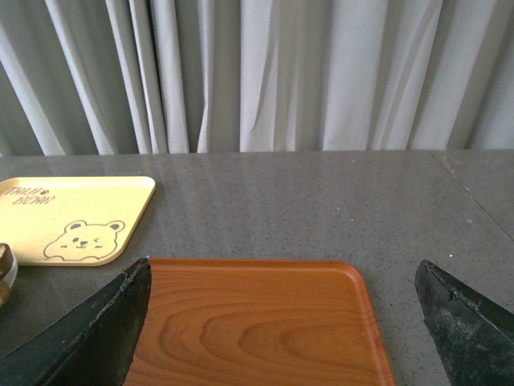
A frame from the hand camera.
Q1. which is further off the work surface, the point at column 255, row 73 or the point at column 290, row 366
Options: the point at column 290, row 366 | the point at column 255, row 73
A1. the point at column 255, row 73

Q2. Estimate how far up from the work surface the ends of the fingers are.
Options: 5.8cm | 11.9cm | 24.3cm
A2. 24.3cm

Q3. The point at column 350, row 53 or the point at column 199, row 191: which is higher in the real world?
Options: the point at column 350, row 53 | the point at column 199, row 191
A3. the point at column 350, row 53

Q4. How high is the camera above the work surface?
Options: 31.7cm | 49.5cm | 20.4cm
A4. 31.7cm

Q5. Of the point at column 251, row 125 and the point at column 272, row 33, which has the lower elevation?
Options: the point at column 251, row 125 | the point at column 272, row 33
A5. the point at column 251, row 125

